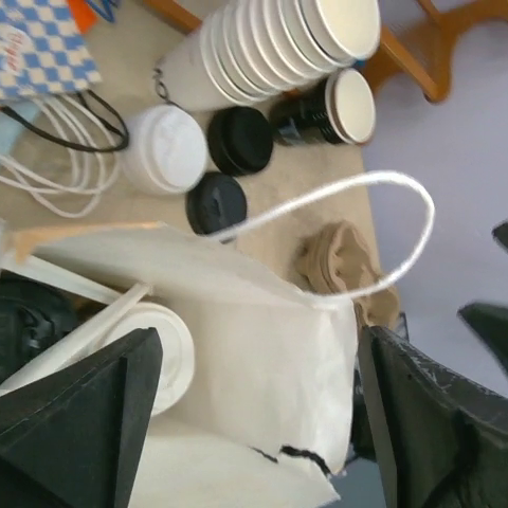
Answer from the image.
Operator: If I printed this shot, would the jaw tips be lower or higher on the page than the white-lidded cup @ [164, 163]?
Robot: The jaw tips are lower in the shot.
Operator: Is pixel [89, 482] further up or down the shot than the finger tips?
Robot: In the shot, pixel [89, 482] appears further down.
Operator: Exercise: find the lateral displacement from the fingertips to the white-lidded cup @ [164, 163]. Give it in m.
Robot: About 0.113 metres left, I think.
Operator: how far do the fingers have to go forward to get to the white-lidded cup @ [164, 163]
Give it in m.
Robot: 0.295 metres ahead.
